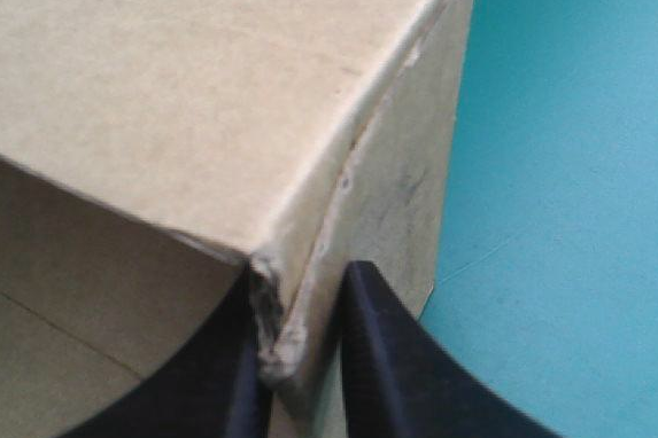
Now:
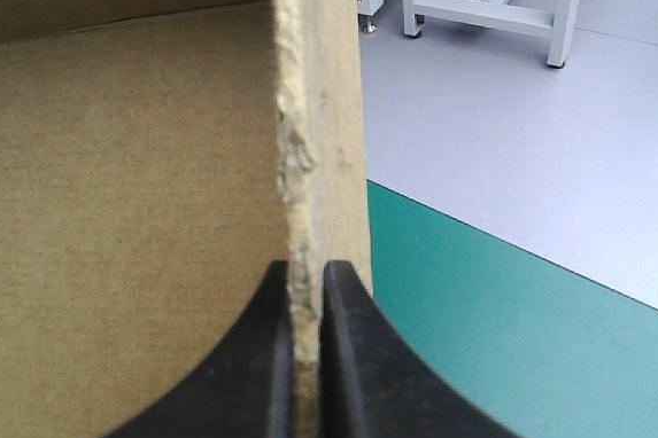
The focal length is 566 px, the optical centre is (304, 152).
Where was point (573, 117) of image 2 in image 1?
out of view
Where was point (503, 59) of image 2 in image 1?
out of view
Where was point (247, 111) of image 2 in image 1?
out of view
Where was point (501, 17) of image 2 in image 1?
out of view
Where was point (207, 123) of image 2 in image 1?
out of view
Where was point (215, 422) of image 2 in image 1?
on the gripper
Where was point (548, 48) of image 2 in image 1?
out of view
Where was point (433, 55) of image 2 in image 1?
out of view
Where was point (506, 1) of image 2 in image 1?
out of view
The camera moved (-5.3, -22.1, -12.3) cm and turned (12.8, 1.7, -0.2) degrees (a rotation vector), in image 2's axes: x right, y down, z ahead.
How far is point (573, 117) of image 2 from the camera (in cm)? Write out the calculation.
Same point in image 1: out of view, so can't triangulate
Estimated depth: about 195.9 cm
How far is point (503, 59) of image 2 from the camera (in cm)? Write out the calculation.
Same point in image 1: out of view, so can't triangulate
Estimated depth: about 226.1 cm
